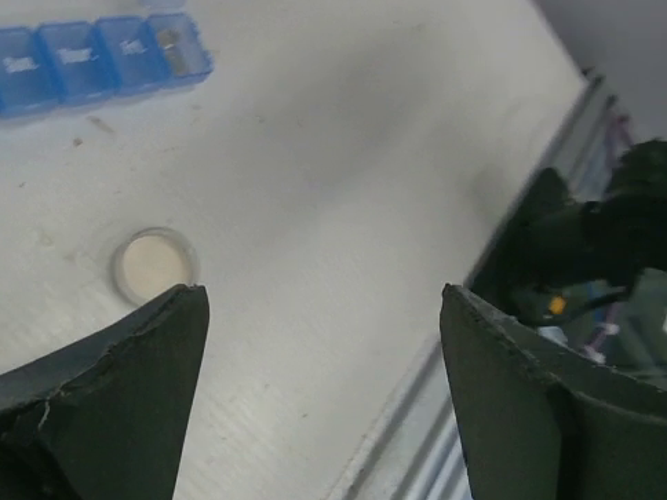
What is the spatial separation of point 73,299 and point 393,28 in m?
0.33

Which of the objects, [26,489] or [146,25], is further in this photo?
[146,25]

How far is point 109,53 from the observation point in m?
0.27

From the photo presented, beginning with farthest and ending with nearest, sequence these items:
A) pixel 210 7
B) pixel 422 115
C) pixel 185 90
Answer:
pixel 422 115 → pixel 210 7 → pixel 185 90

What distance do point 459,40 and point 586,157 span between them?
0.644ft

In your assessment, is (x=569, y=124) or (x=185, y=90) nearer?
(x=185, y=90)

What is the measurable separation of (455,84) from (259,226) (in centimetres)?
24.6

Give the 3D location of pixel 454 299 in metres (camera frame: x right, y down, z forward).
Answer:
(0.030, 0.012, 0.136)

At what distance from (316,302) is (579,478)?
10.42 inches

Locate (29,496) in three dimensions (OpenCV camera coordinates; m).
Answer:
(-0.037, 0.030, 0.065)

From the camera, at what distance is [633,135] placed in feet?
2.15

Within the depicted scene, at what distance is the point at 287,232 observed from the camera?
33.0 centimetres

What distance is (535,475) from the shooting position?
0.08 m

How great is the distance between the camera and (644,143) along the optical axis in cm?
38.3

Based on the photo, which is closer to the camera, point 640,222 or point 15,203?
point 15,203

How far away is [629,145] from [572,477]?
0.67 m

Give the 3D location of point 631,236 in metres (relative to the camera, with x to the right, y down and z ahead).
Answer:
(0.200, -0.009, 0.364)

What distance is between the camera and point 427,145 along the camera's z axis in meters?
0.42

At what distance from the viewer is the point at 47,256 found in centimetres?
24.9

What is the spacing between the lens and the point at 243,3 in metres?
0.35

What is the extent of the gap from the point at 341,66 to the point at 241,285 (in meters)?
0.19

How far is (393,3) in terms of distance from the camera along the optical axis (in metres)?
0.45

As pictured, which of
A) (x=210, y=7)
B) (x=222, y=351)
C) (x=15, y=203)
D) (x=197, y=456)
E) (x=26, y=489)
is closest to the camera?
(x=26, y=489)
